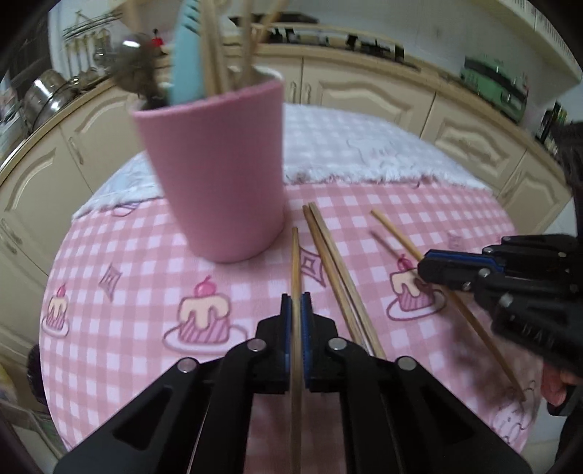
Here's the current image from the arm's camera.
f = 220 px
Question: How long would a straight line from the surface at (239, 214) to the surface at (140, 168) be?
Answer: 7.9 inches

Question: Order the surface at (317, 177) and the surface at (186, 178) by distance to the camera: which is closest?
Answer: the surface at (186, 178)

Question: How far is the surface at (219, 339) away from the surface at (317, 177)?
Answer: 6.5 inches

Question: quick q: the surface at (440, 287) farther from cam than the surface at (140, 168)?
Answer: nope

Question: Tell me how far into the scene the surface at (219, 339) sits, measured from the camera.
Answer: 4.8 inches

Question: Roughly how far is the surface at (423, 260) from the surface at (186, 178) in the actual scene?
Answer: 5.8 inches

